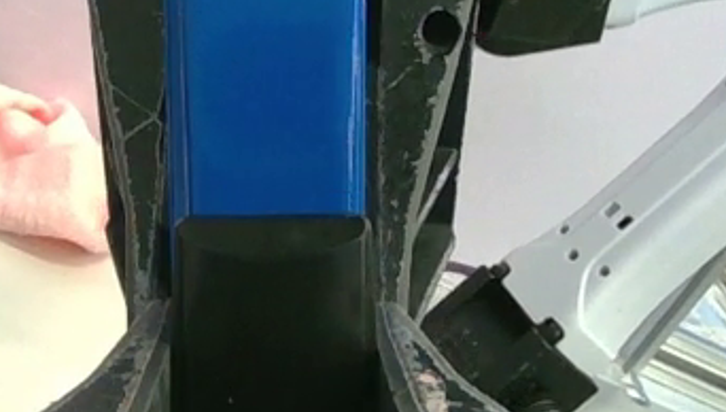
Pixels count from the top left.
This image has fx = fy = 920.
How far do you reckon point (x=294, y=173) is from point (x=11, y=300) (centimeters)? It's about 45.0 cm.
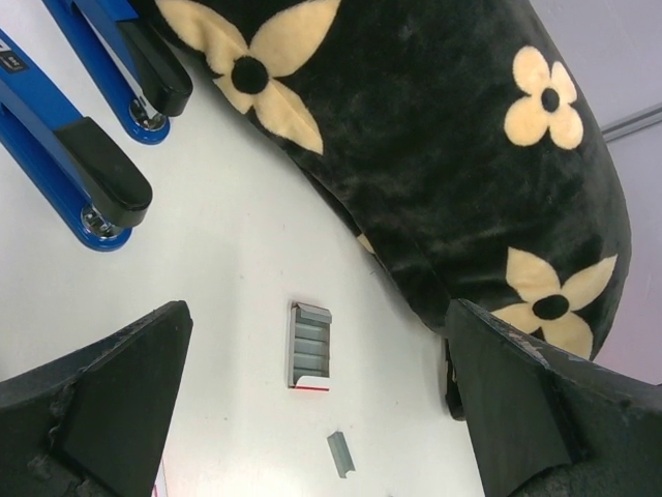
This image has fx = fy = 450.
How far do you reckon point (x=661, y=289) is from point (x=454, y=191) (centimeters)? It's about 61.9 cm.
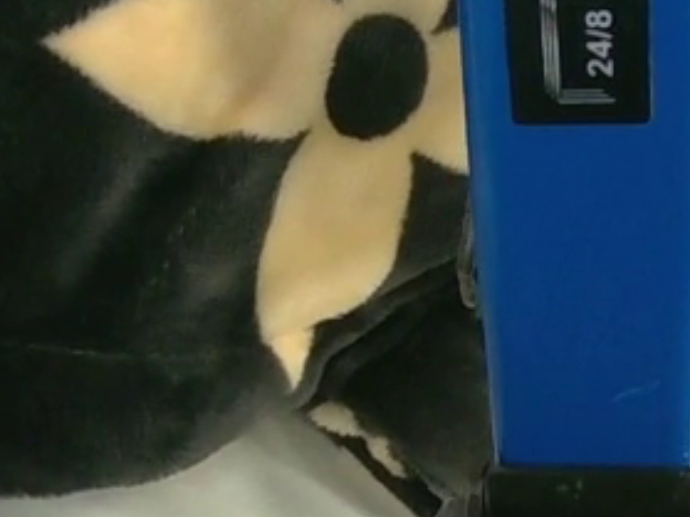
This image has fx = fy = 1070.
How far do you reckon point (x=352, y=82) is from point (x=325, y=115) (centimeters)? It's about 1.1 cm.
